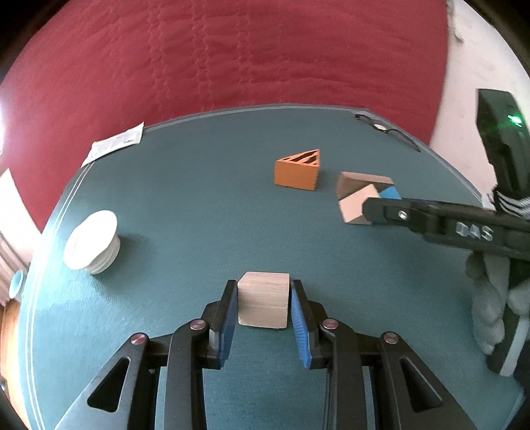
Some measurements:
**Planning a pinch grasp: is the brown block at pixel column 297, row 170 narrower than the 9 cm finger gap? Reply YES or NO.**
YES

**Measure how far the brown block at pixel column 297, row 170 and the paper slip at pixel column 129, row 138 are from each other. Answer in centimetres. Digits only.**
36.4

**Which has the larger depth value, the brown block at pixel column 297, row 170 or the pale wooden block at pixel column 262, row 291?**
brown block

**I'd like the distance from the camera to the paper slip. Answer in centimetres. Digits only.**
32.0

